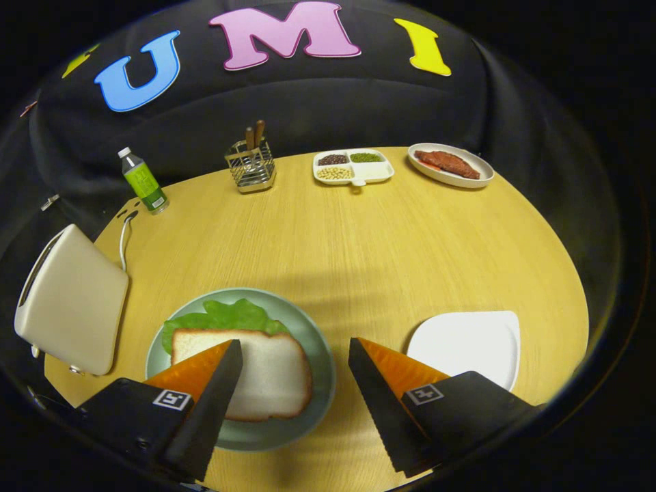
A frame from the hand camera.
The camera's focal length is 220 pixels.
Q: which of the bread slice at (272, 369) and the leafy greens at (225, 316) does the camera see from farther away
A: leafy greens
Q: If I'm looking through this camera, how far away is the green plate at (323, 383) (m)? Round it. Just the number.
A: 0.15
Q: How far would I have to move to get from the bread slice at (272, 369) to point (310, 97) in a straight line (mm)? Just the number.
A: 654
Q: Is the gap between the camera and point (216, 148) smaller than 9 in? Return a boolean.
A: False
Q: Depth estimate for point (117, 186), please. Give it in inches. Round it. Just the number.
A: 21
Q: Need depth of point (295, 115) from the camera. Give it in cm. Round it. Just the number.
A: 51
